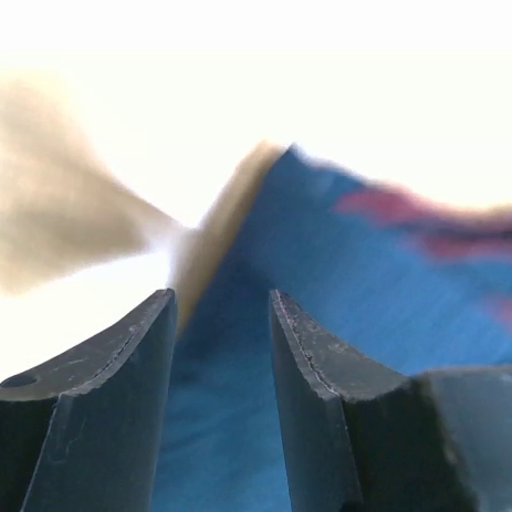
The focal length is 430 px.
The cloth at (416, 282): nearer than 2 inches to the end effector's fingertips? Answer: no
